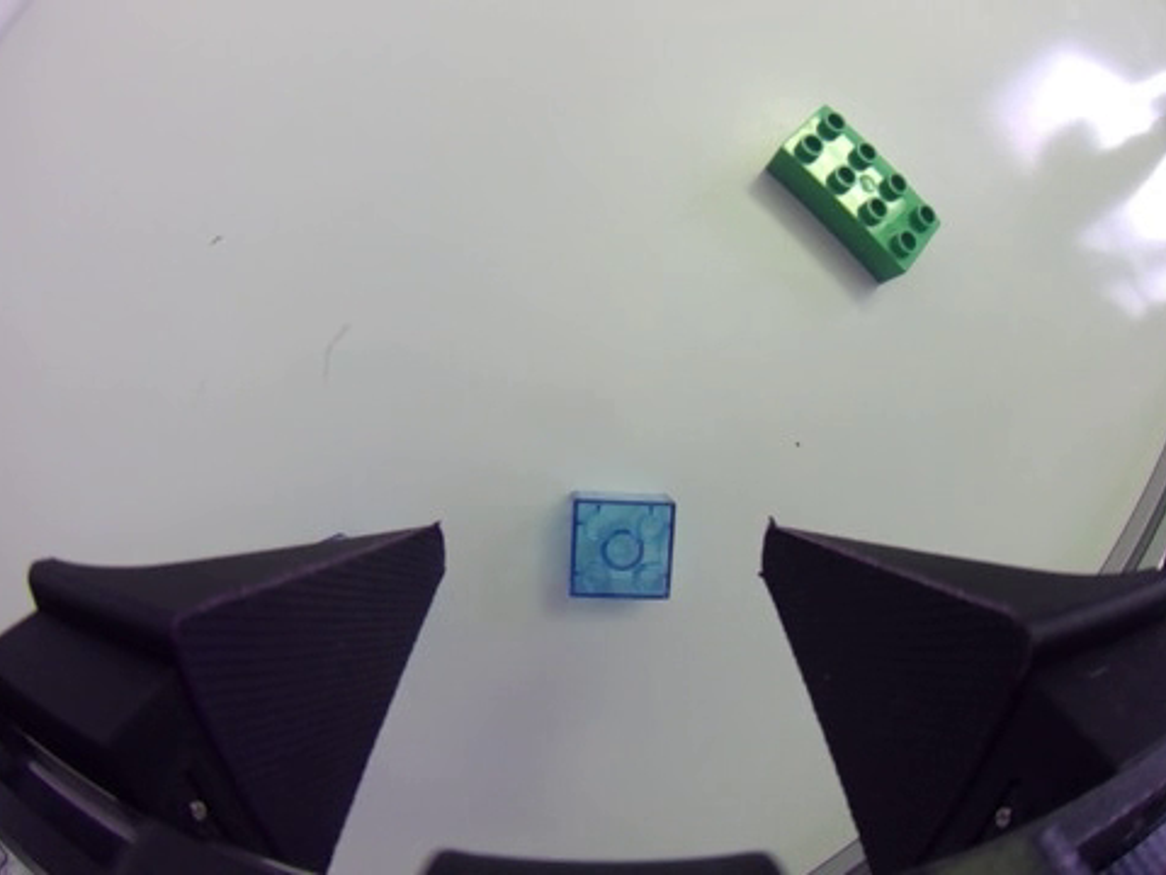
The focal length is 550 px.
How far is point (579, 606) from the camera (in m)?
0.179
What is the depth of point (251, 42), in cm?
18.4
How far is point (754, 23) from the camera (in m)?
0.193
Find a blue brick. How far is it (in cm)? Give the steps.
Pixel: (623, 545)
Edge pixels: (572, 545), (671, 550)
Apparent size = sqrt((671 - 572)^2 + (550 - 545)^2) = 99 px
True size: about 3.0 cm
Depth = focal length * true size / apparent size = 550 * 3.0 / 99 = 16.7 cm
